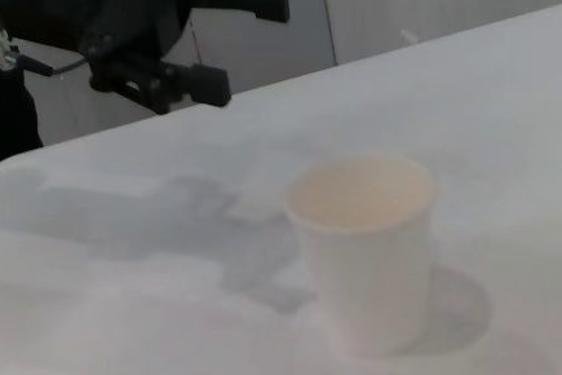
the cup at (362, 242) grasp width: 6.1 centimeters.
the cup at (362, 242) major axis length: 10.2 centimeters.
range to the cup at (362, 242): 36.0 centimeters.
